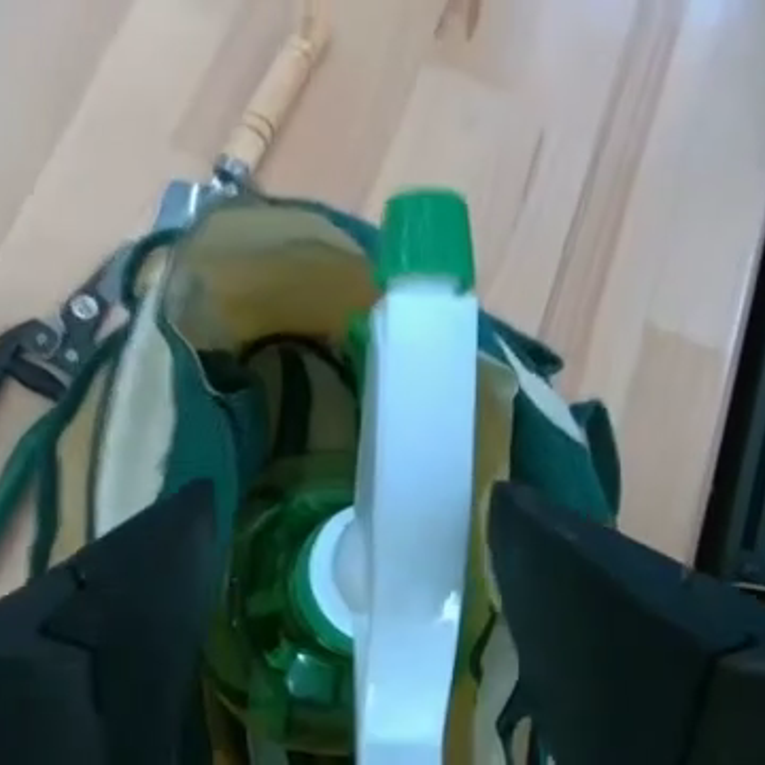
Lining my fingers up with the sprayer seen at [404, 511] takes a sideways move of 0.008 m right.
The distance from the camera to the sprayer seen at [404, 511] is 0.104 m.
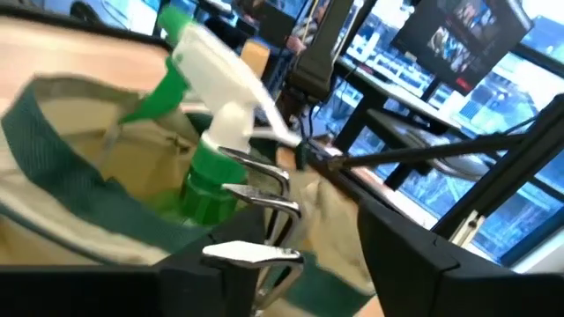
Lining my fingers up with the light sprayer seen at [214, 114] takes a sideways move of 0.043 m left.
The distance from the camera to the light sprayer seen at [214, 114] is 0.134 m.
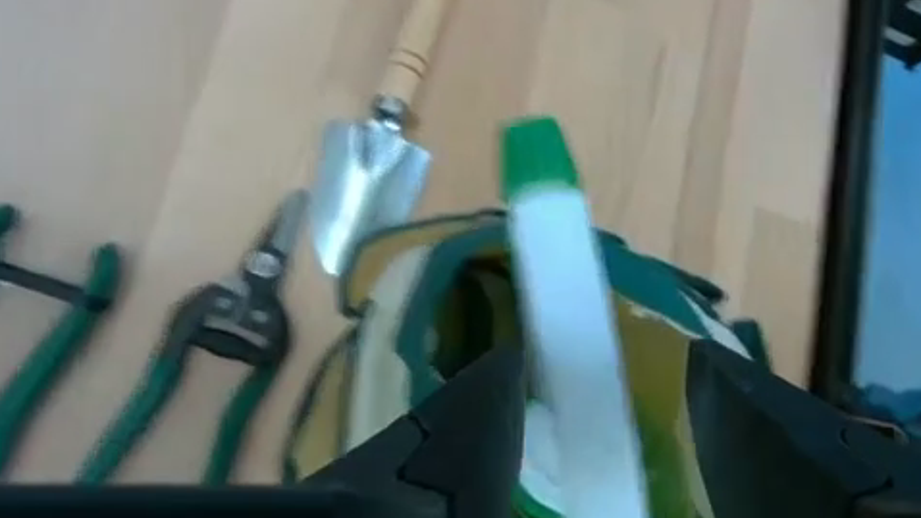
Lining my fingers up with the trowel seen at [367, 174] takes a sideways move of 0.092 m left.
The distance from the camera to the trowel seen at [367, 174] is 0.282 m.
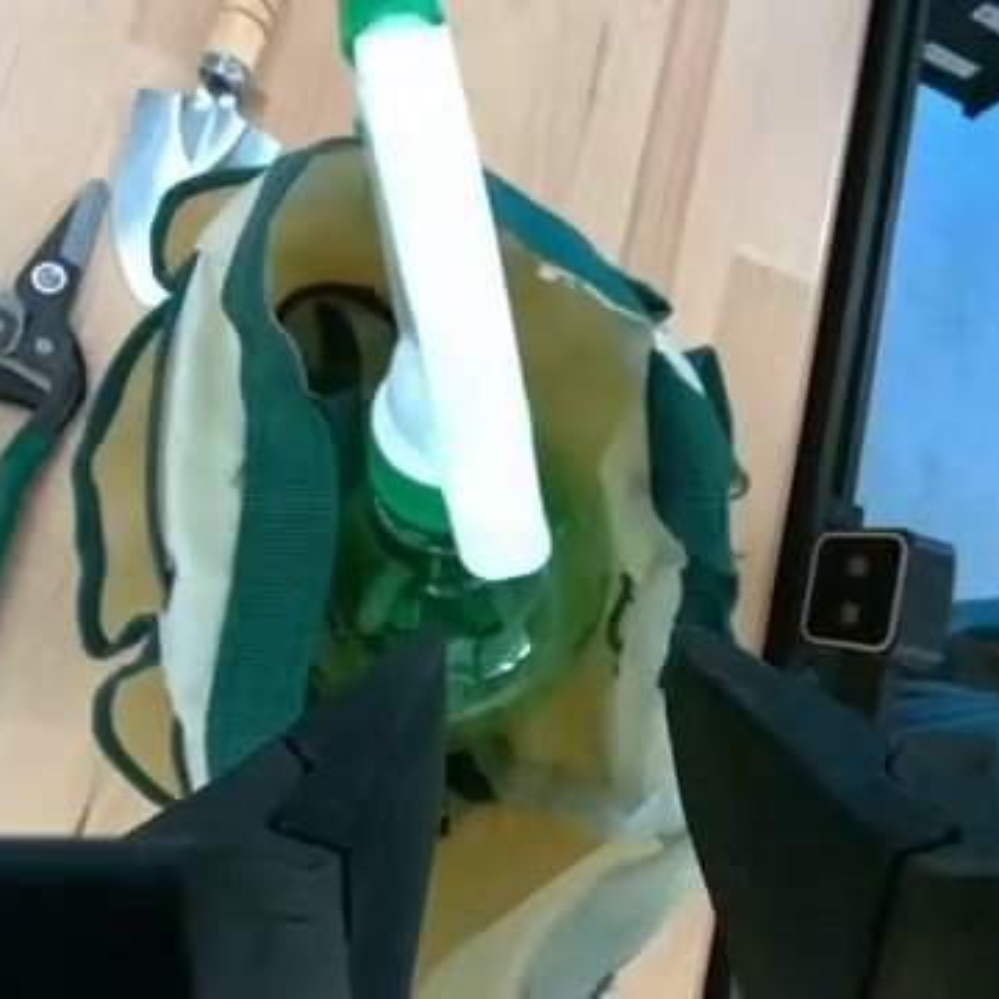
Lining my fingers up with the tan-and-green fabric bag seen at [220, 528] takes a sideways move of 0.058 m left.
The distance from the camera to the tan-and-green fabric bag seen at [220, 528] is 0.172 m.
